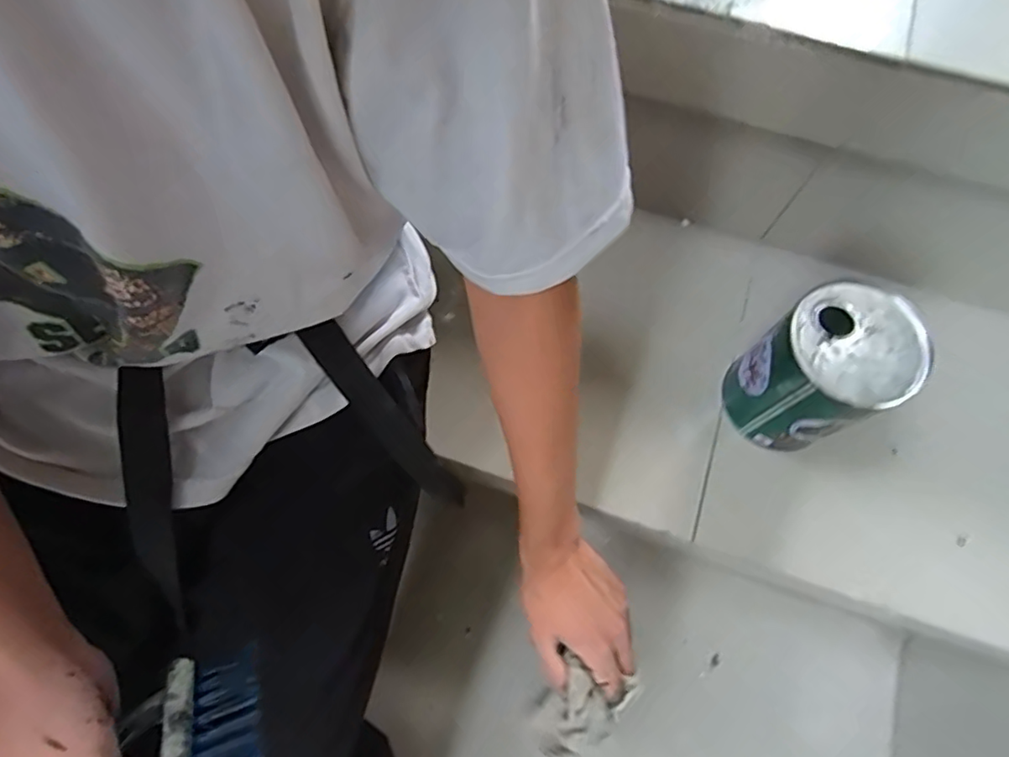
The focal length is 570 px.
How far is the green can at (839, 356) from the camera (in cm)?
46.8
